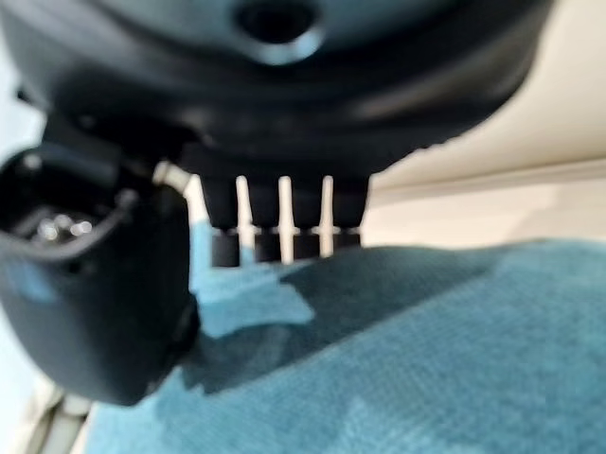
Which lies at a shorter distance from the camera: the point at <464, 184> or the point at <173, 201>?
A. the point at <173, 201>
B. the point at <464, 184>
A
How far does the camera sit from the point at <181, 326>?
A. 8.6 cm
B. 4.5 cm
A
How far away from the viewer does the point at <139, 391> sit?
A. 8.2 cm
B. 12.2 cm
C. 5.5 cm
D. 3.7 cm
A
For the log: distance between the point at <181, 326> and the point at <600, 286>?
A. 22.1 cm
B. 11.3 cm
C. 42.9 cm
B
What's the z-distance of the point at <600, 286> from the camera?
A. 14.1 cm
B. 7.1 cm
B
Please tell me the depth of the point at <405, 147> as seen from the camera.
A. 14.3 cm
B. 3.1 cm
C. 1.5 cm
D. 6.7 cm
D
Distance of the point at <333, 430> from the lens?
A. 3.8 cm
B. 2.1 cm
C. 6.7 cm
D. 11.7 cm
C
